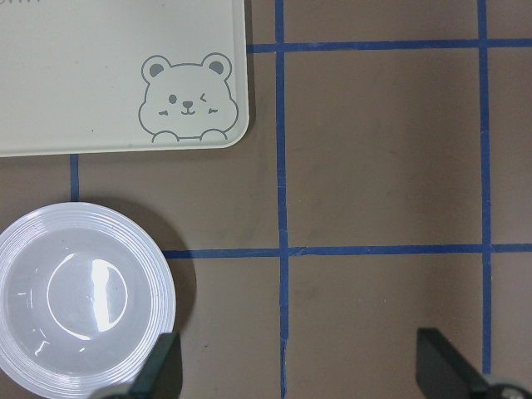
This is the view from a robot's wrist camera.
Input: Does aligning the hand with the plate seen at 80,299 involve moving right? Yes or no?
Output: no
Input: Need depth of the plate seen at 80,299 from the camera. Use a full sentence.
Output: From the lens, the plate seen at 80,299 is about 45.1 cm away.
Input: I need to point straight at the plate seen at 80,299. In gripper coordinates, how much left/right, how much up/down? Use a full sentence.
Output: The in-plane displacement from the gripper axis to the plate seen at 80,299 amounts to 23.2 cm left and 9.1 cm down.
